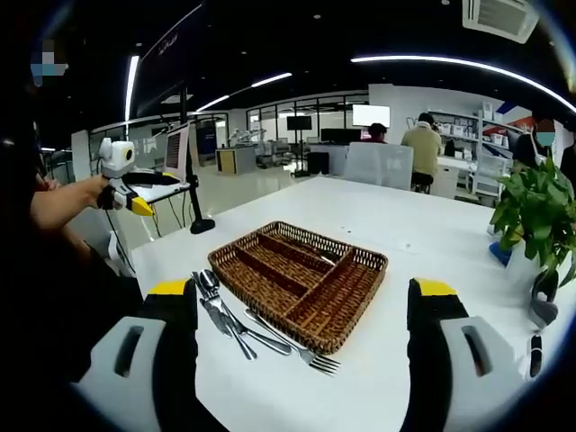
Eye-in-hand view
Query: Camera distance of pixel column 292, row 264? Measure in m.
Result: It's about 0.453 metres away.
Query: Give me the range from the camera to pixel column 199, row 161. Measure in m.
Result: About 5.593 metres.
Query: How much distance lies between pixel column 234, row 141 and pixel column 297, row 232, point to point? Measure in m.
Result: About 5.901 metres.
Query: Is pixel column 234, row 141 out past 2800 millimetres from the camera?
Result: Yes.
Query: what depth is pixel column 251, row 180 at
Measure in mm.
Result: Depth: 4664 millimetres.
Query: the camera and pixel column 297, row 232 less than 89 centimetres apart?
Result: Yes.
